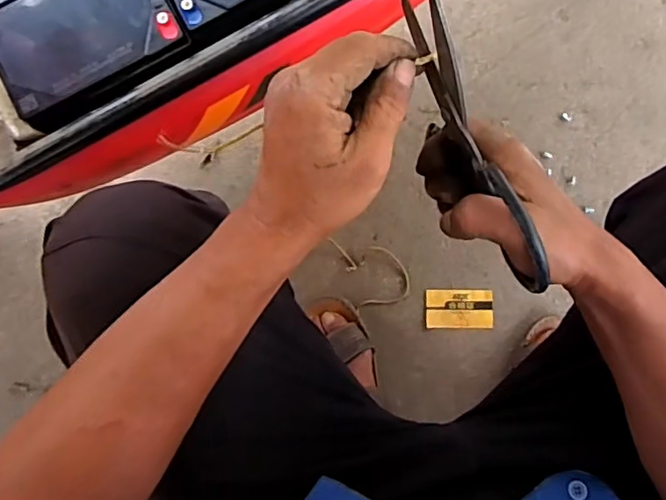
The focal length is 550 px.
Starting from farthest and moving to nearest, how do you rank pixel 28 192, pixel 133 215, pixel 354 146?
pixel 28 192 → pixel 133 215 → pixel 354 146

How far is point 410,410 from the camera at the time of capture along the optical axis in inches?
28.10

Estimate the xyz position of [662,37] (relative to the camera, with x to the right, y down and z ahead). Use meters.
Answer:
(0.478, -0.308, 0.724)

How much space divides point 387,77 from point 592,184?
1.751 feet

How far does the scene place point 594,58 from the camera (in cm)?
73.5

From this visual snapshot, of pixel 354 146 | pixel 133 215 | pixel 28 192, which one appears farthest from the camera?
pixel 28 192

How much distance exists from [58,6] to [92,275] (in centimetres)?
24.4

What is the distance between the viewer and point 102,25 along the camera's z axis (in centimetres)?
45.8

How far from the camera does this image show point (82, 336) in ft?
1.257

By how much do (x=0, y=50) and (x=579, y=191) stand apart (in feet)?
2.163

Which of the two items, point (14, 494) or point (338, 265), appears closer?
point (14, 494)

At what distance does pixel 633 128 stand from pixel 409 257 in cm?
36.7

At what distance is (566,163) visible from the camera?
72.7 centimetres

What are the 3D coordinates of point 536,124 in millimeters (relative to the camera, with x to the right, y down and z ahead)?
(288, -178, 734)

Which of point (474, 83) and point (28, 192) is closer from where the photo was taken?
point (28, 192)

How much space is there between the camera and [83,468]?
0.310 metres

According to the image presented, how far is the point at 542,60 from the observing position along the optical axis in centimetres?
74.2

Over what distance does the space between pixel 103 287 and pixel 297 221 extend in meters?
0.145

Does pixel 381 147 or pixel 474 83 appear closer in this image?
pixel 381 147

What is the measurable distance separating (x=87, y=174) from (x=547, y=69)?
1.967ft

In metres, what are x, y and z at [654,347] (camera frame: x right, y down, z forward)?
(0.202, 0.060, 0.330)

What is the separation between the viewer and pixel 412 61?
30.3 centimetres

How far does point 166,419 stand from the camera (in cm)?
33.1
